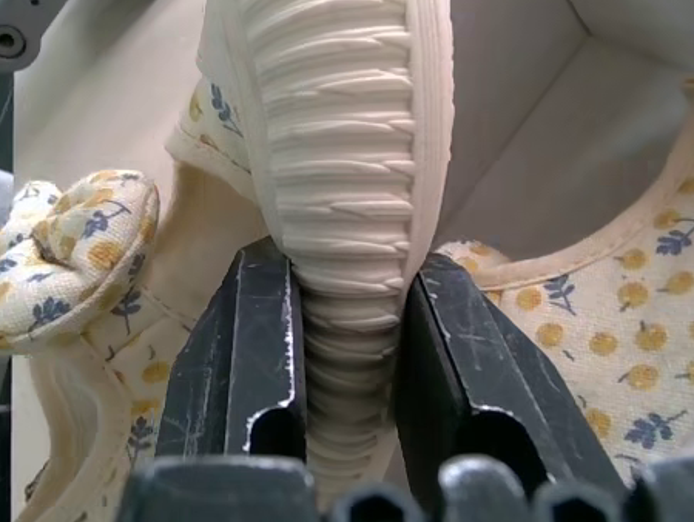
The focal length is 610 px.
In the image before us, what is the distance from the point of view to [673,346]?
13.0cm

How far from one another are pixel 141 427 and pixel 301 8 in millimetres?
98

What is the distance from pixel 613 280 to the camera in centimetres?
14.3

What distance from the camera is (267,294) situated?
71 mm

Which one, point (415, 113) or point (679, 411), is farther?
point (679, 411)

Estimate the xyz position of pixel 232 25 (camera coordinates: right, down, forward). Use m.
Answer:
(-0.015, -0.031, 0.077)

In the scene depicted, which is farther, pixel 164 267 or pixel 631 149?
pixel 631 149

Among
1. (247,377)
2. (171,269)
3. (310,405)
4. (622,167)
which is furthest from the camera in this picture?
(622,167)

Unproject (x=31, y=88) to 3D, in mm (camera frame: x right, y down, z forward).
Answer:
(-220, -120, 404)

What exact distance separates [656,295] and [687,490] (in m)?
0.098

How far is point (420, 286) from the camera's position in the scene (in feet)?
0.248

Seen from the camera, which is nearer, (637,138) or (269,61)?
(269,61)

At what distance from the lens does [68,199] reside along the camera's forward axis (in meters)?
0.125

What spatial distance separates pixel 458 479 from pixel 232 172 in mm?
70

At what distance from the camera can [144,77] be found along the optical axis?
12.61 inches

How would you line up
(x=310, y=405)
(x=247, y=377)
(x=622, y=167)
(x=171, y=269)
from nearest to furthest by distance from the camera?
(x=247, y=377) < (x=310, y=405) < (x=171, y=269) < (x=622, y=167)

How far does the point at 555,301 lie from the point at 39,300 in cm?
11.3

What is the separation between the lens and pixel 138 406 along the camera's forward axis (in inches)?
5.11

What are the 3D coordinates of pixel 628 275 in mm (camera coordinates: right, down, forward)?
(63, 3, 142)

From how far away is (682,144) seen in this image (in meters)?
0.151

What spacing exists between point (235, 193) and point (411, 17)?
0.051 meters

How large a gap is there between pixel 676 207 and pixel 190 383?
124 millimetres

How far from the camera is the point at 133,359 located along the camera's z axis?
0.127 metres
